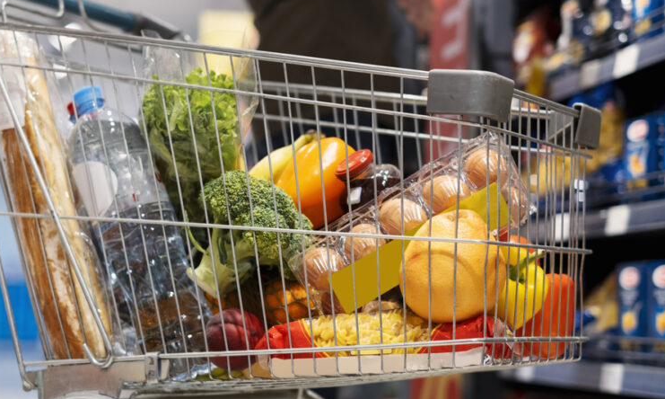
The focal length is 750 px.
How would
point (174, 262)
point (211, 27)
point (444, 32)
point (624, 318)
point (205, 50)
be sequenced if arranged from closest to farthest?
point (205, 50), point (174, 262), point (624, 318), point (444, 32), point (211, 27)

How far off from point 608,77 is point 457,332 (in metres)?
1.24

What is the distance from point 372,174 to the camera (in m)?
1.03

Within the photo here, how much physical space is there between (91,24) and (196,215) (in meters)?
0.40

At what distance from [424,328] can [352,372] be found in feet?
0.36

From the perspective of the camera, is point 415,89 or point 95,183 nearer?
point 95,183

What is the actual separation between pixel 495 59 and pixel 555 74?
0.35m

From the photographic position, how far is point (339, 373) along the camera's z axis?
2.86ft

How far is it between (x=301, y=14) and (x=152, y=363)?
47.3 inches

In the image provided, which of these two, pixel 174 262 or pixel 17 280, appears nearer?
pixel 174 262

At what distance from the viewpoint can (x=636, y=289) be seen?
6.20ft

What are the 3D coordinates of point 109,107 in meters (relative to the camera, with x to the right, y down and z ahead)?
(-0.31, -0.13, 1.04)

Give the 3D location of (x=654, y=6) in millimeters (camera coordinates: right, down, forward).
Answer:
(784, -469, 1844)

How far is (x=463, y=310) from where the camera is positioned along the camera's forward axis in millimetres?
900

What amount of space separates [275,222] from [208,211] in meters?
0.13

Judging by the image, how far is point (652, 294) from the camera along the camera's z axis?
1834mm

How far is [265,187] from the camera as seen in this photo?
3.11 feet

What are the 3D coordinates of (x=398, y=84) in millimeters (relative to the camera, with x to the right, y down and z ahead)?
(170, -298, 1956)

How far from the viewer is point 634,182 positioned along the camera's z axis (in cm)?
189

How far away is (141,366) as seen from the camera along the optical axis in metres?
0.88

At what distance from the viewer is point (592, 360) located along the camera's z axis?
2028 millimetres

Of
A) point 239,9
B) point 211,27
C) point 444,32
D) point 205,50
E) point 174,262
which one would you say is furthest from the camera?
point 239,9

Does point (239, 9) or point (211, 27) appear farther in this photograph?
point (239, 9)
